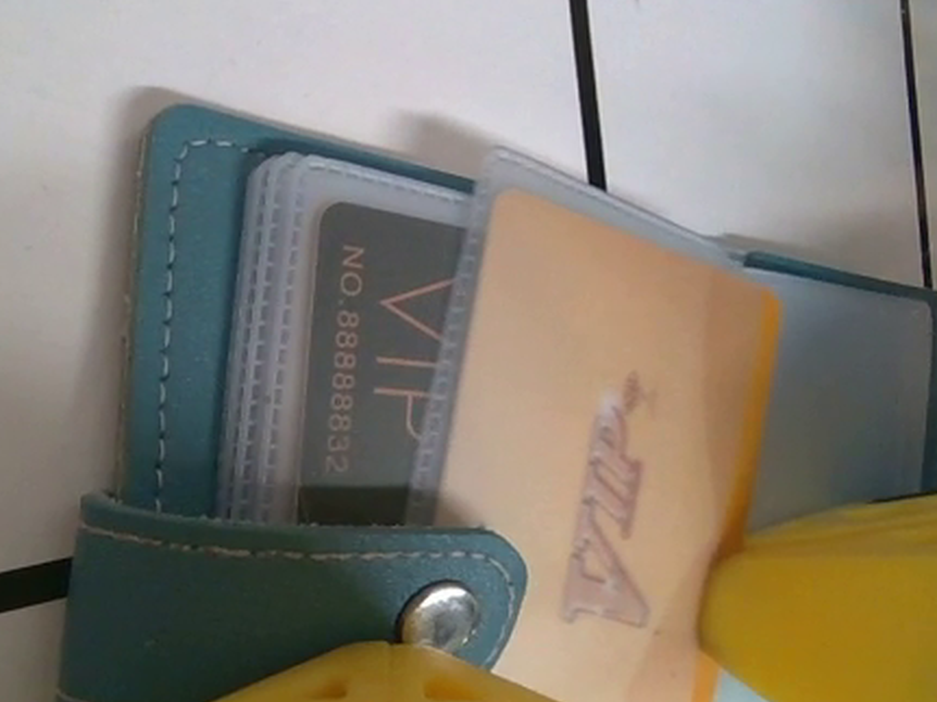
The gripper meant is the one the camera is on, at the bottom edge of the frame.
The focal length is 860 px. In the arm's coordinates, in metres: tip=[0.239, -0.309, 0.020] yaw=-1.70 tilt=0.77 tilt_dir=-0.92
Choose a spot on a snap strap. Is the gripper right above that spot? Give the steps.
Snap strap: pixel (270, 577)
Going straight down, the gripper lands at: (330, 661)
Gap right in the image ≈ -0.016 m
Gap up in the image ≈ 0.014 m
Image right, in the arm's axes = (cos(yaw), sin(yaw)) = (cos(-1.70), sin(-1.70)) = (-0.129, -0.992)
Image up, in the arm's axes = (-sin(yaw), cos(yaw)) = (0.992, -0.129)
Move = gap right × image right + gap up × image up = -0.016 × (-0.129, -0.992) + 0.014 × (0.992, -0.129) = (0.016, 0.014) m
Goal = tip + move = (0.239, -0.309) + (0.016, 0.014) = (0.255, -0.295) m
Length of the move = √(0.016² + 0.014²) = 0.021 m
Lined up (within 0.02 m)? 0.021 ≥ 0.02, so no
